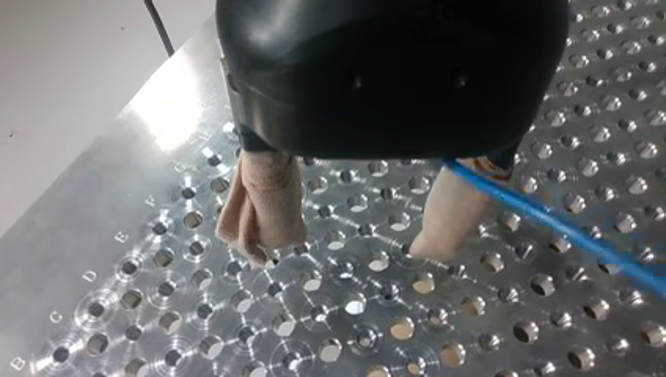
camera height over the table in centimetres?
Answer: The camera is 18.2 centimeters above the table.
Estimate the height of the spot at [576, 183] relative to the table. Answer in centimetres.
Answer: Relative to the table, the height of the spot at [576, 183] is 0.0 centimeters.
